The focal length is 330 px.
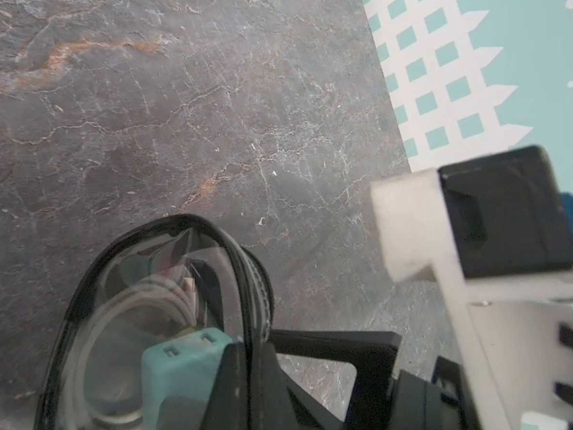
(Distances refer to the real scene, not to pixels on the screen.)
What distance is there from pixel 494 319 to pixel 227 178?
0.178 meters

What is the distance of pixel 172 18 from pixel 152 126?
0.301ft

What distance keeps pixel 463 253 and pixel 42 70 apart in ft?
0.661

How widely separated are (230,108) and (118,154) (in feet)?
0.352

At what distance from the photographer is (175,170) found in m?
0.204

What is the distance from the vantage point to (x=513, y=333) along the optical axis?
0.352 ft

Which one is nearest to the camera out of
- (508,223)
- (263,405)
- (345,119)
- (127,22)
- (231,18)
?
(263,405)

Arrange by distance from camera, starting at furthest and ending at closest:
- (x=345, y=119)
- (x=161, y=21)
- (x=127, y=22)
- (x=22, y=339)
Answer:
(x=345, y=119)
(x=161, y=21)
(x=127, y=22)
(x=22, y=339)

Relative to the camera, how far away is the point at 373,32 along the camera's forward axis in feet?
2.058

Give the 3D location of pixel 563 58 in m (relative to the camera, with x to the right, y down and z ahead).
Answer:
(0.372, -0.202, 0.476)

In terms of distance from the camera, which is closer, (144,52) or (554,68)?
(144,52)

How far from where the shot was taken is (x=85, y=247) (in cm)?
15.5

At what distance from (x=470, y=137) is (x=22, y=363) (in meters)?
0.604

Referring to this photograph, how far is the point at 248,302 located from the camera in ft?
0.331

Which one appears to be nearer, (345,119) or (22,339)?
(22,339)

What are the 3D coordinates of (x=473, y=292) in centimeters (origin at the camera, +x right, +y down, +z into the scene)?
(5.0, 1.9, 9.9)

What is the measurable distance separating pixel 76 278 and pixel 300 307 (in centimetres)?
17.2

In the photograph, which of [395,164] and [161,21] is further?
[395,164]

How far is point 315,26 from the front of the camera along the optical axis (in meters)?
0.414

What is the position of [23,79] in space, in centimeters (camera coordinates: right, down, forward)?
(-13.3, -6.4, 14.3)

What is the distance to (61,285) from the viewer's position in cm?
14.4

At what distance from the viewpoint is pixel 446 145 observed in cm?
57.0

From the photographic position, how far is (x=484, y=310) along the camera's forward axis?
0.104m
